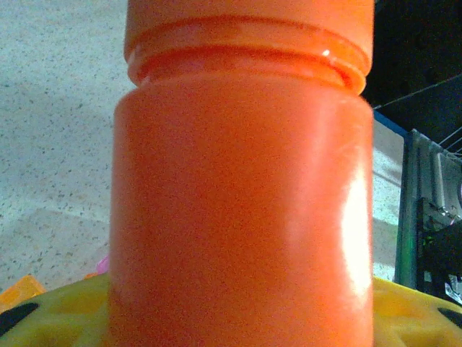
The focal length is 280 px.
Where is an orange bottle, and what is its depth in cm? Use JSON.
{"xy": [241, 212], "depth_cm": 4.6}
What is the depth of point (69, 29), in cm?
39.5
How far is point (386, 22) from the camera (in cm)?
12.7
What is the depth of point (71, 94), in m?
0.326
